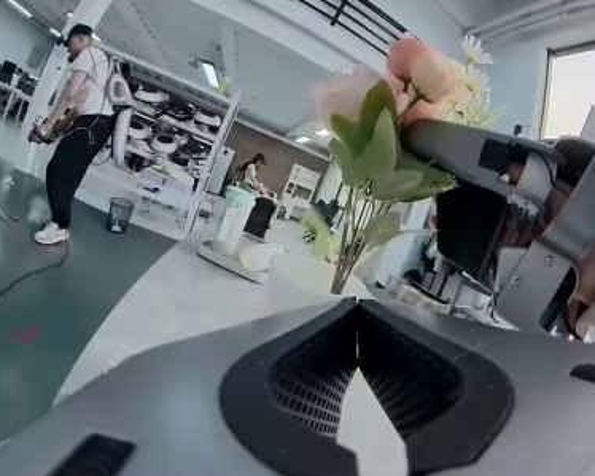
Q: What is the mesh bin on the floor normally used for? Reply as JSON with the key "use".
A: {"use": "holding trash"}
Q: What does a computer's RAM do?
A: It temporarily holds the data and programs the computer is currently using.
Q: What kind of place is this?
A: It is a bright indoor workspace, like a robotics lab or office.
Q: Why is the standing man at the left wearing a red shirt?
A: His shirt is white, not red.
Q: Could you check which is nearer to the camera, the flowers at [401, 109] or the spot at [505, 300]?
A: the spot at [505, 300]
